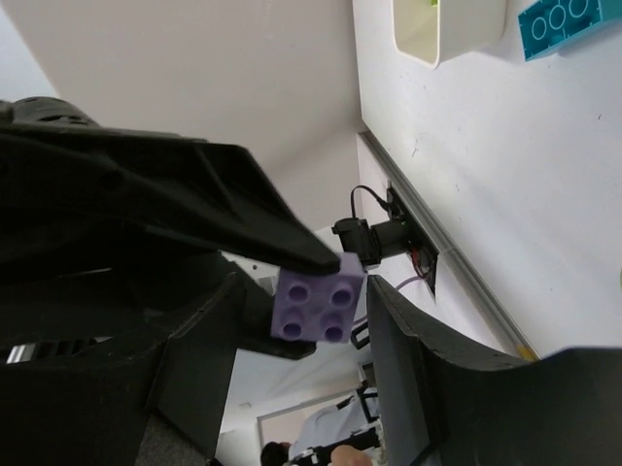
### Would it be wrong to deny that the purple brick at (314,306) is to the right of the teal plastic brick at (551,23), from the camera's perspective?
no

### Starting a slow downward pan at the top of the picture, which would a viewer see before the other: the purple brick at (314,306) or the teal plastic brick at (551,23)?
the teal plastic brick

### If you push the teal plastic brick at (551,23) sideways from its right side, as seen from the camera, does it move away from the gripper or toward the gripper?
toward the gripper

